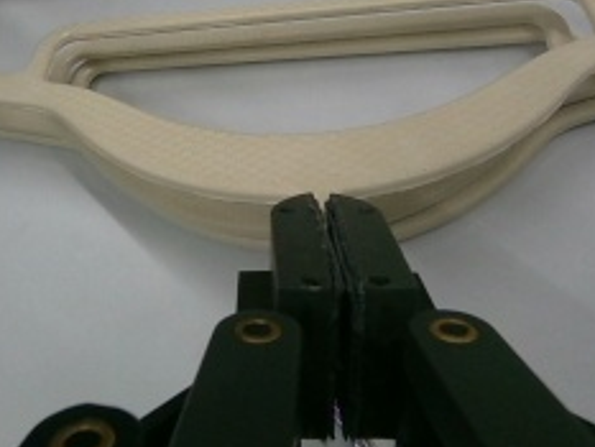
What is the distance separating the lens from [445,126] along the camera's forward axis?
10.7cm

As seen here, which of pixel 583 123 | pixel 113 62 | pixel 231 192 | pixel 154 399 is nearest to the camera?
pixel 231 192

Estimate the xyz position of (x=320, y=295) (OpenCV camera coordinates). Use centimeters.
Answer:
(0.3, 0.9, 7.3)

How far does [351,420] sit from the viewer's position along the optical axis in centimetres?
7.8

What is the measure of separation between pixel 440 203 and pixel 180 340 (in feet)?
0.238

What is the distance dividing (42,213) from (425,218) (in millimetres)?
106

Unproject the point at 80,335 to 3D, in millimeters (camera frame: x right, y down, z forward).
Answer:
(-55, 28, 139)

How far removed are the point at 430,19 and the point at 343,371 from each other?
121mm

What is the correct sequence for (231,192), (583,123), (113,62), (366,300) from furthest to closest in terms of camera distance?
(113,62)
(583,123)
(231,192)
(366,300)

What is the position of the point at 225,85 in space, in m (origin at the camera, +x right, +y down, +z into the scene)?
(-0.022, -0.042, 0.168)

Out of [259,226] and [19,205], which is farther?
[19,205]

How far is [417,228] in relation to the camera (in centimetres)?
13.6

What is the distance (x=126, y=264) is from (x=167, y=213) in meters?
0.018

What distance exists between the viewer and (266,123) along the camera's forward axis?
161 mm

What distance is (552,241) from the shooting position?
138 millimetres

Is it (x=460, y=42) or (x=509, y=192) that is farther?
(x=460, y=42)

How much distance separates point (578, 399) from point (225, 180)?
89mm

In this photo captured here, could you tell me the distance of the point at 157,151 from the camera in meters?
0.111

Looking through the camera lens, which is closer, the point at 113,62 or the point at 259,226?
the point at 259,226

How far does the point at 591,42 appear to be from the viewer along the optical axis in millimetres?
123

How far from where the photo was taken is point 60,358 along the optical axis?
0.137m

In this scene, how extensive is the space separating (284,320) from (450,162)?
0.166 ft

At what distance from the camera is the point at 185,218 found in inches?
5.57
